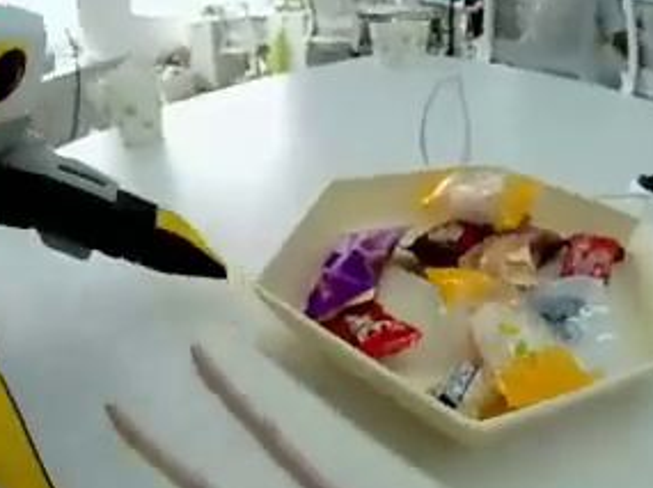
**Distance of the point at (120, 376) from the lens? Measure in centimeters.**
Estimated at 21.1 centimeters.

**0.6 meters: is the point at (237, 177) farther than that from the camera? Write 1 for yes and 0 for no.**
0

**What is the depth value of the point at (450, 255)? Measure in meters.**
It's 0.252 meters away.

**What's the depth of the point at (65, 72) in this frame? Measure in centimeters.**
Estimated at 185.2 centimeters.

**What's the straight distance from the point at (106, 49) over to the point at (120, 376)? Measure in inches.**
I'd say 193.8 inches.

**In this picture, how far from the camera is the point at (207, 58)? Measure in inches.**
172.6 inches from the camera.

